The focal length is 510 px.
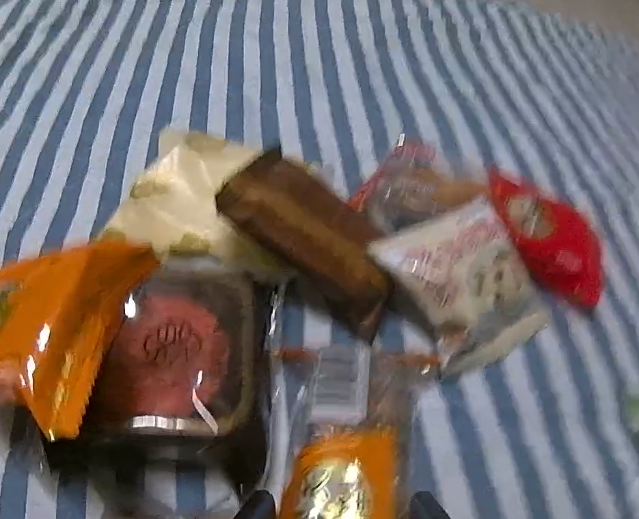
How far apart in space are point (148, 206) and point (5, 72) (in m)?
0.212

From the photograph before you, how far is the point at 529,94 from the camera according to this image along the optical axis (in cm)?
35.7

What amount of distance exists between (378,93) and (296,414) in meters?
0.232

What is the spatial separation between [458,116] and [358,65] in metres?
0.081

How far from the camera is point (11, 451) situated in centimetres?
14.8

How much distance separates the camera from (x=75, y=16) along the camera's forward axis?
1.181 feet

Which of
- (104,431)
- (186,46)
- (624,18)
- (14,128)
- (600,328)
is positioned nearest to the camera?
(104,431)

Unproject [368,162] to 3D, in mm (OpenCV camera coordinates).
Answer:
(27, -56, 284)

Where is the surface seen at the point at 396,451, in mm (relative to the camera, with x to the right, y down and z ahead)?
(24, 60, 152)

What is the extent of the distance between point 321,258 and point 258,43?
0.229 m

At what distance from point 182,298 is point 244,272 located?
2.9 centimetres

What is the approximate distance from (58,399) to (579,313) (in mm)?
230

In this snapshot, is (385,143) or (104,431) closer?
(104,431)

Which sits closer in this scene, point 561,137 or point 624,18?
point 561,137

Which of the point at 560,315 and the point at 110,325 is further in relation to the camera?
the point at 560,315

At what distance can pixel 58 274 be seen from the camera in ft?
0.425

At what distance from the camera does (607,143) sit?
0.335m

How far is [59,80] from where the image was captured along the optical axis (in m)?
0.304

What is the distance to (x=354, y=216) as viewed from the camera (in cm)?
22.5

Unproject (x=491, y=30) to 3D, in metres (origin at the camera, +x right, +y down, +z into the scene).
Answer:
(0.148, -0.216, 0.413)

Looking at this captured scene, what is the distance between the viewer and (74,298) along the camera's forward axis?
4.88 inches

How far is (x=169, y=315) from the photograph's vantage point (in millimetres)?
173

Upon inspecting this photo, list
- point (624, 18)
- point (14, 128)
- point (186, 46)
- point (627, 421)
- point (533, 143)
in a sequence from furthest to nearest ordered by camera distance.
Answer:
1. point (624, 18)
2. point (186, 46)
3. point (533, 143)
4. point (14, 128)
5. point (627, 421)
